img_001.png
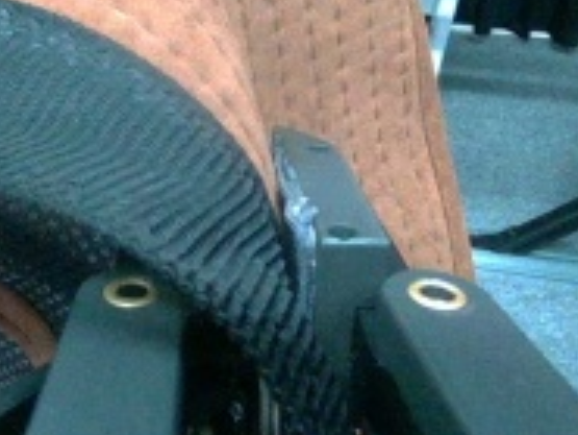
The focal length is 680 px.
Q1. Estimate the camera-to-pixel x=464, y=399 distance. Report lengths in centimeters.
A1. 6.4 cm

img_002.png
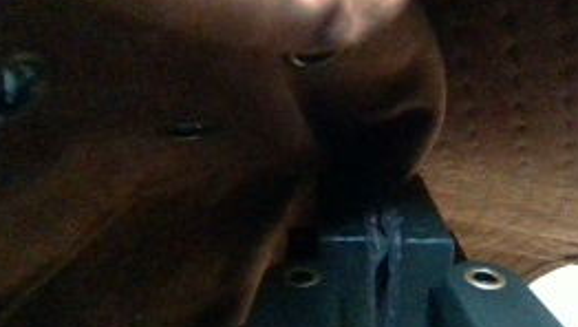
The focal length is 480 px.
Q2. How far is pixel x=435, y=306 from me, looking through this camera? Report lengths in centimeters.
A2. 7.5 cm

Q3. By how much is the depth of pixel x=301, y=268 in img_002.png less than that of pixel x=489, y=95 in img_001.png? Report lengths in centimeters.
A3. 179.4 cm

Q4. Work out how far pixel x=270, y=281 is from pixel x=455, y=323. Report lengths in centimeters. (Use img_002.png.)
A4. 2.8 cm

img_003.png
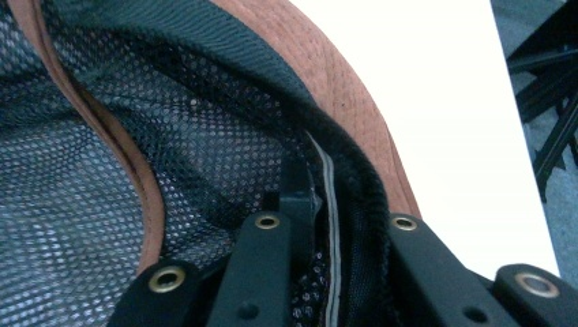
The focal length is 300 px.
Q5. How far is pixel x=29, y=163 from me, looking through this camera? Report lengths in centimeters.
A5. 12.4 cm

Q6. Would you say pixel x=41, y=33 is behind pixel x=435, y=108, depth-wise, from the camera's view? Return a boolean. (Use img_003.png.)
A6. False

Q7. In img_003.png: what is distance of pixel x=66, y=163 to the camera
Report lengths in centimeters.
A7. 12.9 cm

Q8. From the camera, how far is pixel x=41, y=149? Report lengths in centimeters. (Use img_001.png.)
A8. 7.6 cm

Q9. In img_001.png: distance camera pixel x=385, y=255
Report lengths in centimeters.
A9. 8.6 cm

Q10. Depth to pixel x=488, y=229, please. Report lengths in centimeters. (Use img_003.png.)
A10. 15.2 cm

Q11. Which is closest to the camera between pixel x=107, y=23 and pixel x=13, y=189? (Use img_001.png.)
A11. Pixel x=13, y=189

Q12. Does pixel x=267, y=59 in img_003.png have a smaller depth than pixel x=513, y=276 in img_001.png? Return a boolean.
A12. True

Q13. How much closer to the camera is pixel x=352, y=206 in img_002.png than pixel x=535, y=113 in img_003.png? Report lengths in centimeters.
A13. 96.5 cm

